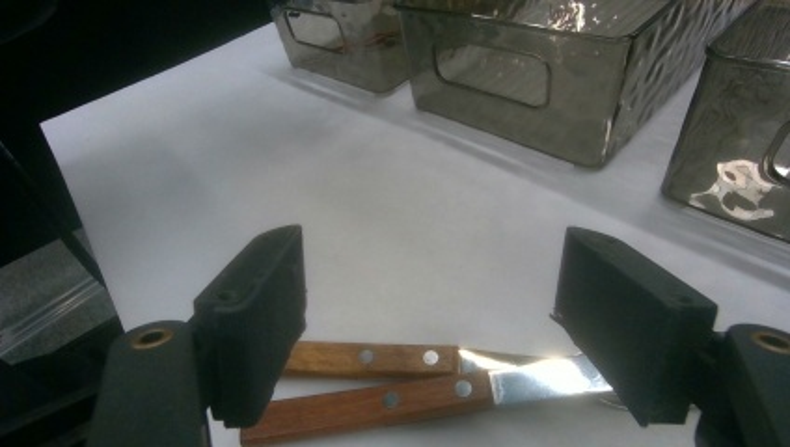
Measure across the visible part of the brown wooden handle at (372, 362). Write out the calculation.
Real size ≈ 1.2 cm
Opposite edges: (372, 376), (373, 344)
Size in the image = √((373 - 372)² + (376 - 344)²) = 32 px
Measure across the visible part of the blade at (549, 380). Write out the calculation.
Real size ≈ 1.2 cm
Opposite edges: (547, 361), (552, 398)
Size in the image = √((552 - 547)² + (398 - 361)²) = 37 px
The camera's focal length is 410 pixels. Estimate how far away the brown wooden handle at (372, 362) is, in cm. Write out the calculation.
Depth = focal length · real size / size in the image = 410 · 1.2 / 32 = 15.4 cm
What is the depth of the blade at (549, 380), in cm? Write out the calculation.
Depth = focal length · real size / size in the image = 410 · 1.2 / 37 = 13.3 cm
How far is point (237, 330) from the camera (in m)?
0.07
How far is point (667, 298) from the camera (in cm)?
6.7
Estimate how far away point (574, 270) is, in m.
0.09
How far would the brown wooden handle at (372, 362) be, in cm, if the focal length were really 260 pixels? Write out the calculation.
Depth = focal length · real size / size in the image = 260 · 1.2 / 32 = 9.8 cm
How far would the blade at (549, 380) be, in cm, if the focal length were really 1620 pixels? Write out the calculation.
Depth = focal length · real size / size in the image = 1620 · 1.2 / 37 = 52.5 cm
